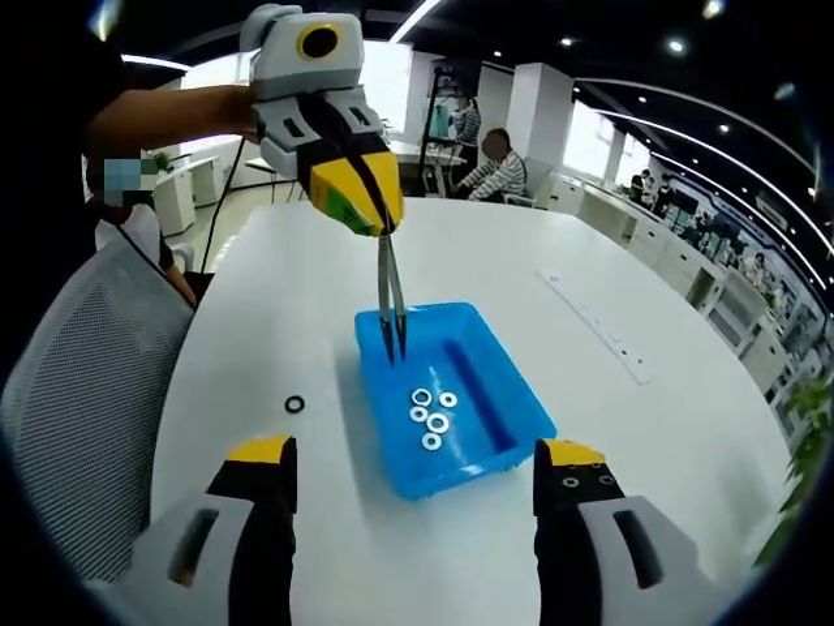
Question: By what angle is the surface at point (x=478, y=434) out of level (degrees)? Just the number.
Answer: 0

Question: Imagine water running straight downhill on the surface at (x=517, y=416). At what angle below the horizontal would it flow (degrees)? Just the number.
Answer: 83

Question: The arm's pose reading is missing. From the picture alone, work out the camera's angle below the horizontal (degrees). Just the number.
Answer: 38

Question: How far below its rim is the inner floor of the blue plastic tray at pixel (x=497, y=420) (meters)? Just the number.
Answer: 0.05

